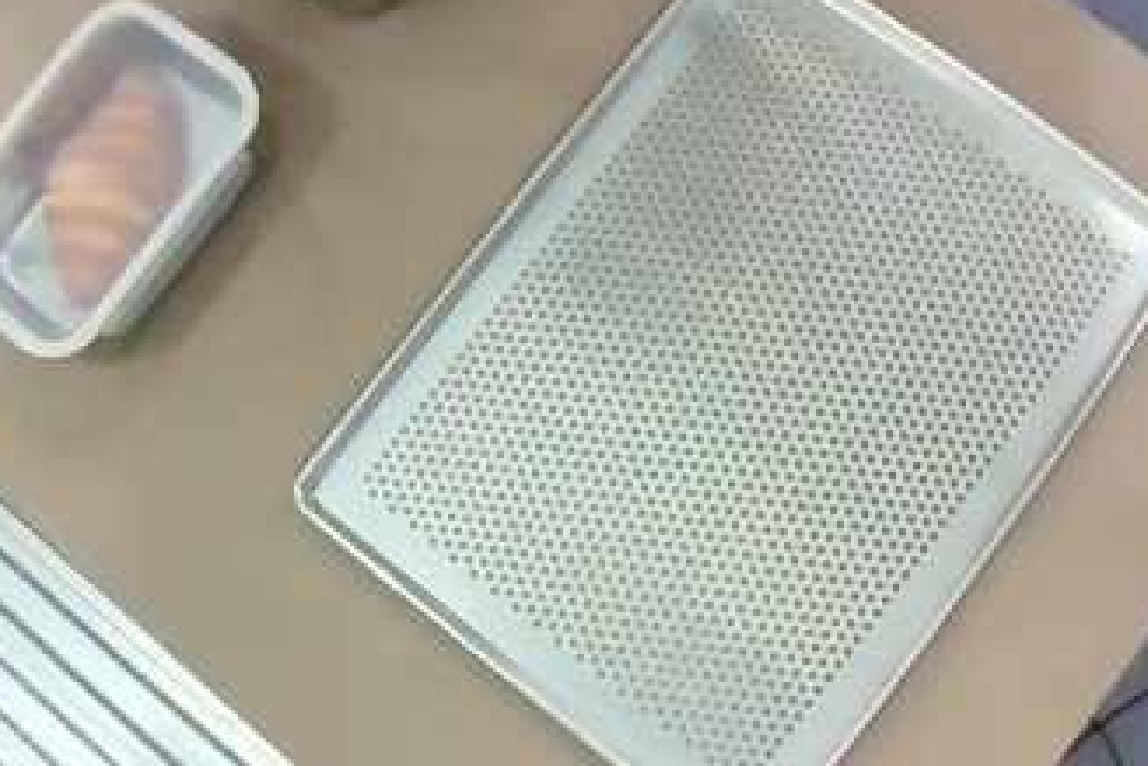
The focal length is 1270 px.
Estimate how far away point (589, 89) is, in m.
0.679
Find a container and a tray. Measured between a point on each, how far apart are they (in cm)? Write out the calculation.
Container: at (131, 131), depth ≈ 70.6 cm
Tray: at (754, 376), depth ≈ 64.1 cm
Difference across the image ≈ 37.3 cm
Depth difference = 70.6 − 64.1 = 6.5 cm
Total distance = √(difference across the image² + depth difference²) = √(37.3² + 6.5²) = 37.9 cm
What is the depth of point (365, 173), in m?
0.696
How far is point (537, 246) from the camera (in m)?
0.670
